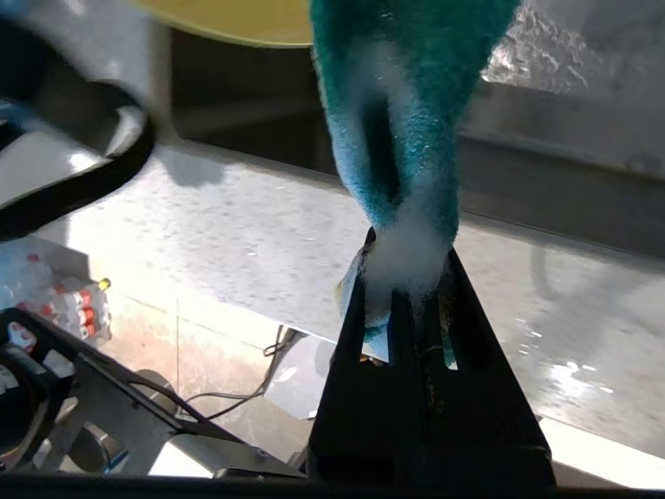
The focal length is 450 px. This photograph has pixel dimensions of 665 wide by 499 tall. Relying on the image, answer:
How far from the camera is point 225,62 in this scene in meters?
0.312

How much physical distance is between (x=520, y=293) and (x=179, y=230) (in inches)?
8.41

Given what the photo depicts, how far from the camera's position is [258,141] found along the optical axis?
31.6 centimetres

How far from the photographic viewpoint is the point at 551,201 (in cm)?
26.5

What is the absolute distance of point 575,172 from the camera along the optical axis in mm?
342

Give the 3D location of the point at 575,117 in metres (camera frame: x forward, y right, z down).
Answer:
(0.356, 0.203, -0.110)

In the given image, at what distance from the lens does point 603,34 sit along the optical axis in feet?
1.085

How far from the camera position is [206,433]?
417mm

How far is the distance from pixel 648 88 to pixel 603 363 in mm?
240

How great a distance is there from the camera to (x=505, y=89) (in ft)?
1.222

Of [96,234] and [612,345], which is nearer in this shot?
[612,345]

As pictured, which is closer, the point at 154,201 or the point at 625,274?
the point at 625,274

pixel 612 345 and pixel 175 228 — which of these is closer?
pixel 612 345

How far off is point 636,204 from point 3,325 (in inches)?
21.72

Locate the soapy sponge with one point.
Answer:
(404, 104)

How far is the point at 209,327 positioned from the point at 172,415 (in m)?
1.174

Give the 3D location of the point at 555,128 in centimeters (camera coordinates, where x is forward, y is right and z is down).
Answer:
(36.5, 19.0, -10.3)

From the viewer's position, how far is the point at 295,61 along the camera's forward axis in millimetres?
377
